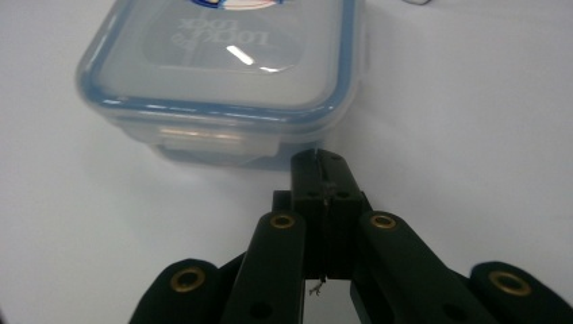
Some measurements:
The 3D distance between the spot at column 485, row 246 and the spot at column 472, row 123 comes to 0.058 m.
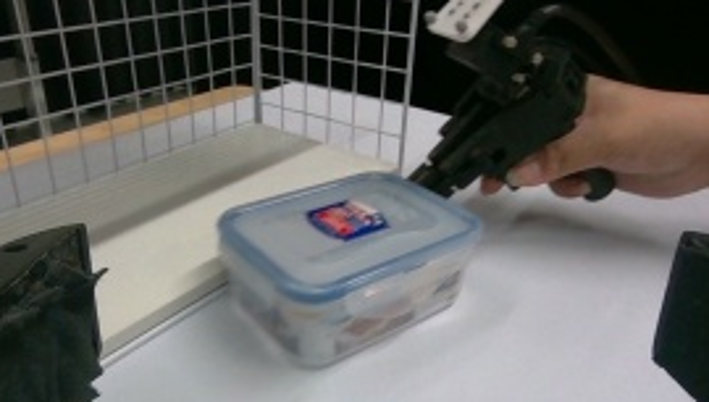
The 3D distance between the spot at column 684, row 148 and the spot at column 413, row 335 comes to 0.205 m.
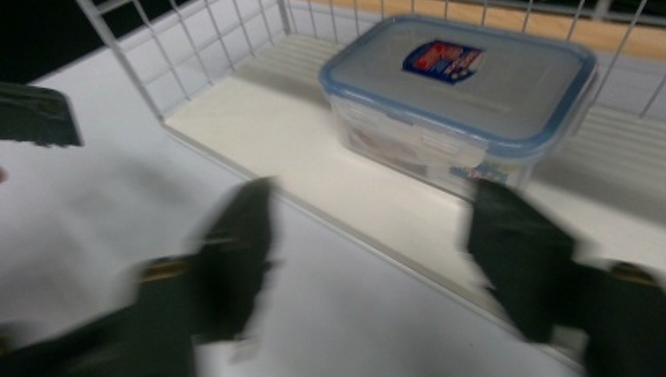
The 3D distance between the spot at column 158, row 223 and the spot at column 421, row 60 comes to 0.189 m.
